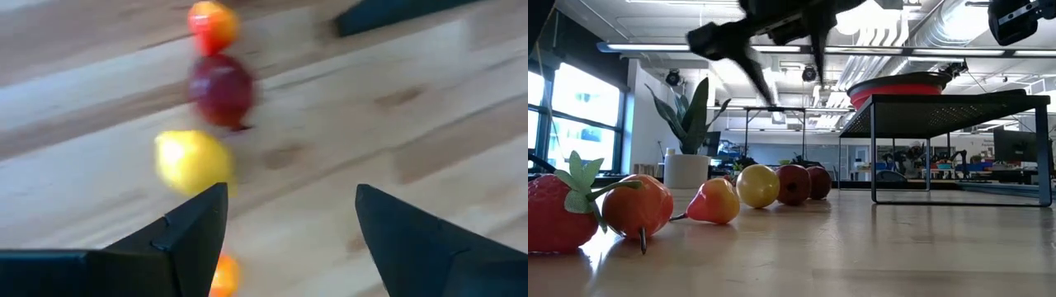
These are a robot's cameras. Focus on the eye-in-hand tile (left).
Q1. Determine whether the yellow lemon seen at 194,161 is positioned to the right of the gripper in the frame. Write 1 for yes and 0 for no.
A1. 0

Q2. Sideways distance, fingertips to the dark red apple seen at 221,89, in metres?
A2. My estimate is 0.038 metres to the left.

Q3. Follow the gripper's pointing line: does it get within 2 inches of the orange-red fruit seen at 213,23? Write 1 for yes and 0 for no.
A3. 0

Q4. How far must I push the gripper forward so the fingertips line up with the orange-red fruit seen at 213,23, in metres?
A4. 0.093 metres from the fingertips.

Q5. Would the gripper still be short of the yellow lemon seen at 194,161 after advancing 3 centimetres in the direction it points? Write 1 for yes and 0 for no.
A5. 1

